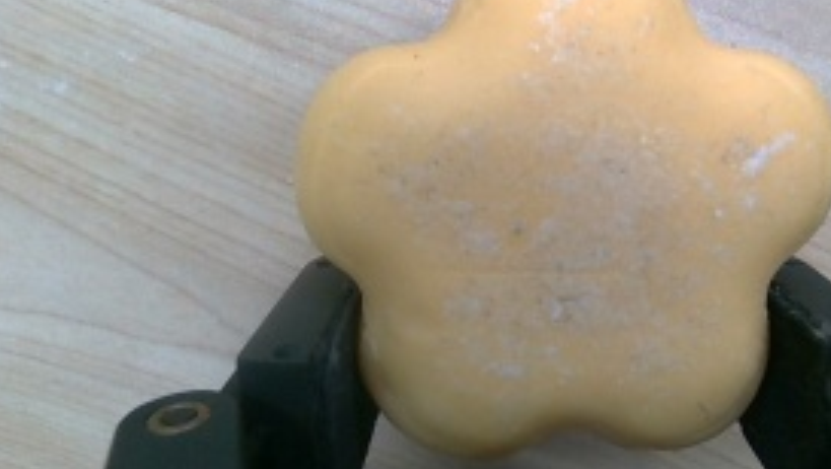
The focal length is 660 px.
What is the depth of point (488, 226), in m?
0.074
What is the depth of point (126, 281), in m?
0.113
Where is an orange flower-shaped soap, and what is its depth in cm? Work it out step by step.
Position in the image: (570, 162)
Opposite edges: (362, 377), (780, 61)
Span in pixels = √((780 - 362)² + (377 - 61)²) = 524 px
Real span ≈ 6.2 cm
Distance = focal length · real span / span in pixels = 660 · 6.2 / 524 = 7.8 cm
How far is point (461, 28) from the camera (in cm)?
7.3
